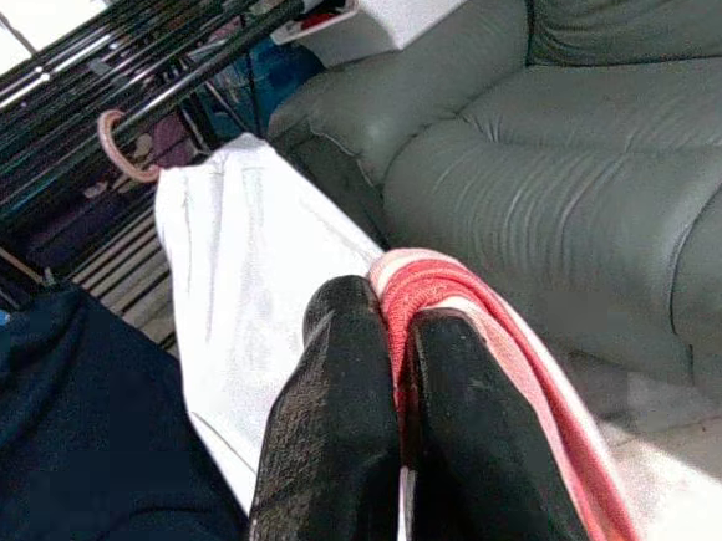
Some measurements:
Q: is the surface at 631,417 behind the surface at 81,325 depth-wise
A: yes
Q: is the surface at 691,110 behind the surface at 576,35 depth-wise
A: no
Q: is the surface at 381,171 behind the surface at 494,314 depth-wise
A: yes
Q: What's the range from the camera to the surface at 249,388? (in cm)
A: about 45.6 cm
